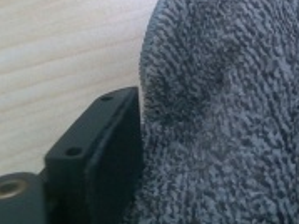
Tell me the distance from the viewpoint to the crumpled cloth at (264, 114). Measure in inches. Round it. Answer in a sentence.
The crumpled cloth at (264, 114) lies at roughly 3 inches from the camera.
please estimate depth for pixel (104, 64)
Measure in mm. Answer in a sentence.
From the lens, pixel (104, 64) is about 160 millimeters away.
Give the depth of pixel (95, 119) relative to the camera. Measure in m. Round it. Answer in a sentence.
The camera sees pixel (95, 119) at a depth of 0.08 meters.
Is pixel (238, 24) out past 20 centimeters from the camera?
Nope.
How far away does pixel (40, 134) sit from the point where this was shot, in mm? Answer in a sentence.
From where the picture was taken, pixel (40, 134) is about 144 millimeters away.
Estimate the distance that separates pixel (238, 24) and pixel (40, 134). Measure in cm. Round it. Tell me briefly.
Straight-line distance, pixel (238, 24) to pixel (40, 134): 9 centimeters.
